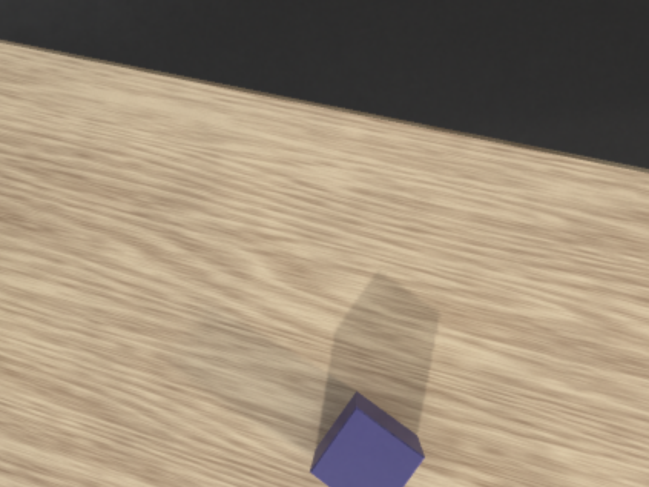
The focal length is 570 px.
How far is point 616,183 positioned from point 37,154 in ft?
0.75

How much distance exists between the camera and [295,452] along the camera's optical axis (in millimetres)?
220

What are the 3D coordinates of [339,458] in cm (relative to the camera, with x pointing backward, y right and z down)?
(-19.2, 0.5, 7.2)

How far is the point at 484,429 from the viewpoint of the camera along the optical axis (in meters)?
0.22

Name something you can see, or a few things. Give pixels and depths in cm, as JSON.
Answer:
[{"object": "cube", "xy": [367, 455], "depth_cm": 19.2}]

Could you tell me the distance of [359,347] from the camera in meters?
0.22

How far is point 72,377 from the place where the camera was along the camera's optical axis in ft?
0.75

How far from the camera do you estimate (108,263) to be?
0.23 metres

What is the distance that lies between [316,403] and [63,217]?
0.425 feet

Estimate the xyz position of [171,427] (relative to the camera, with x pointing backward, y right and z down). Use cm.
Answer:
(-22.4, -6.2, 7.4)

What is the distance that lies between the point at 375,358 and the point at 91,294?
0.388 ft

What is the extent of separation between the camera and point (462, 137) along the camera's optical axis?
224 mm

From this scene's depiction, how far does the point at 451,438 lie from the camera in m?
0.22

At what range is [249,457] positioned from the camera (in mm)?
221

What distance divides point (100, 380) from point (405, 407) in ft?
0.40
